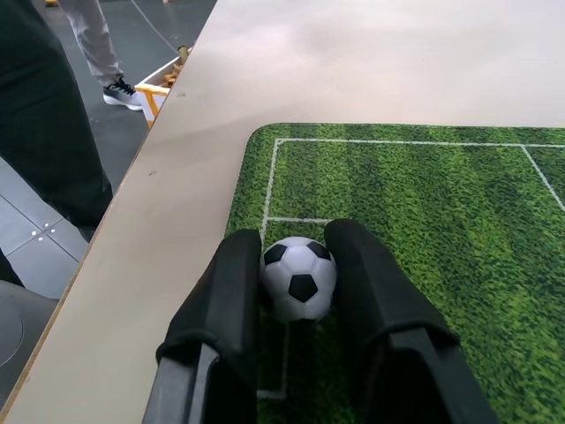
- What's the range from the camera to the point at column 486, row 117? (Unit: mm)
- That's 170 mm.
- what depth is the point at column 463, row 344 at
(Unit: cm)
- 9.6 cm, roughly.
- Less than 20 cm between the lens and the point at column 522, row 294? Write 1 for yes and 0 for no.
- 1
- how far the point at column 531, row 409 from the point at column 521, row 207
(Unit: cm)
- About 7.2 cm apart.
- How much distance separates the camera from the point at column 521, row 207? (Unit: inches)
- I'd estimate 5.0 in.
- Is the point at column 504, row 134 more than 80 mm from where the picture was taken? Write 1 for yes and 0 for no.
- 1
